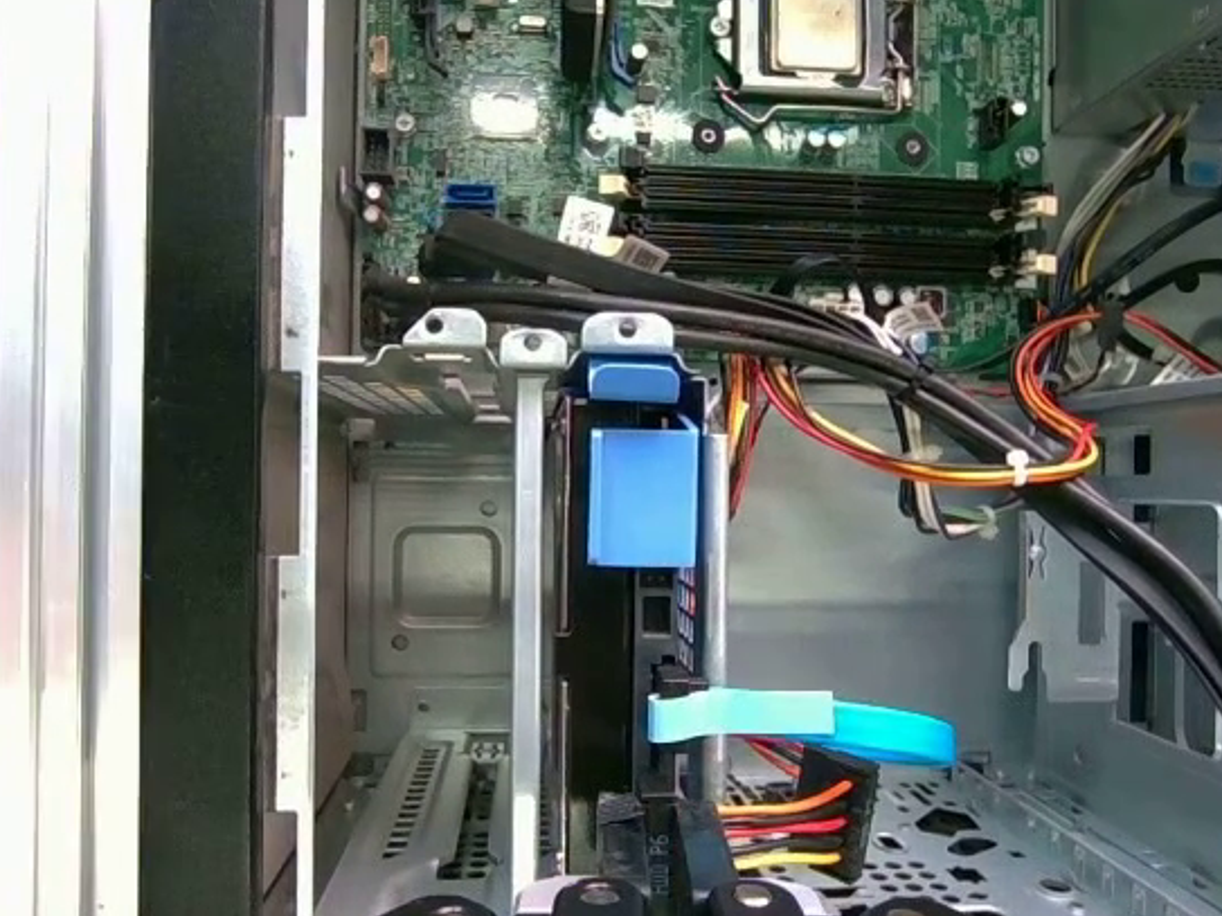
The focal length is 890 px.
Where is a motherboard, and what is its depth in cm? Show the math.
Position in the image: (719, 106)
Endpoints: (358, 148), (1040, 148)
Apparent size = 1040 - 358 = 682 px
Actual size ≈ 24.4 cm
Depth = focal length × actual size / apparent size = 890 × 24.4 / 682 = 31.8 cm
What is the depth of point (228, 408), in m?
0.146
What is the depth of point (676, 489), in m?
0.169
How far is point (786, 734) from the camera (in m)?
0.164
